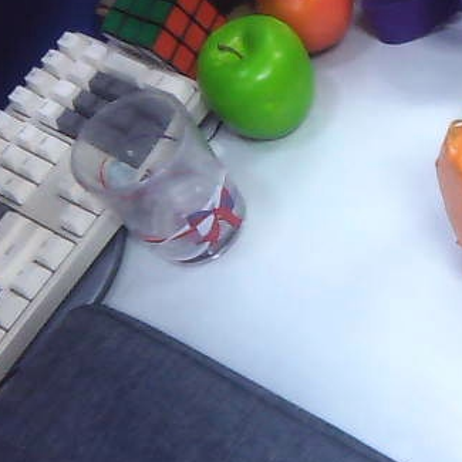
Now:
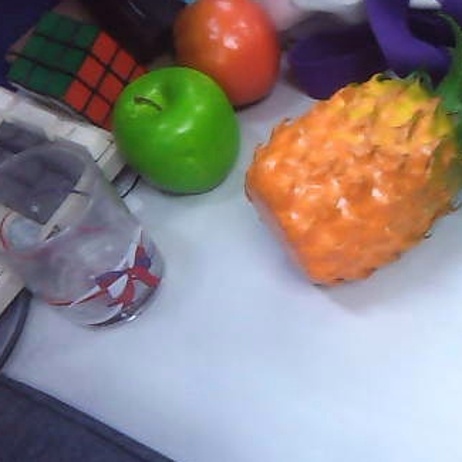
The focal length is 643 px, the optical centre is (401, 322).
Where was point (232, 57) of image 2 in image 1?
[307, 4]
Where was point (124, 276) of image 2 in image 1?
[211, 216]
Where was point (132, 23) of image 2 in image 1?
out of view
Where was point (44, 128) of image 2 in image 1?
[135, 77]
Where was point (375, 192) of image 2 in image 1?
moved
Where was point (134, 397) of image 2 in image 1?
[220, 327]
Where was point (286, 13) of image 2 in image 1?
out of view
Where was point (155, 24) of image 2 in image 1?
out of view
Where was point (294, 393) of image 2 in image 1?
[365, 326]
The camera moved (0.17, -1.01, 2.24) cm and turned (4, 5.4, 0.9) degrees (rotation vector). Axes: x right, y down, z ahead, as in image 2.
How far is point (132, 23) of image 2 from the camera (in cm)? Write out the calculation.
Match in image 1: out of view, so can't triangulate
Estimated depth: about 47.2 cm
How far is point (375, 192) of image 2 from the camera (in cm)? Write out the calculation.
Match in image 1: it moved, so can't triangulate
Estimated depth: about 34.9 cm
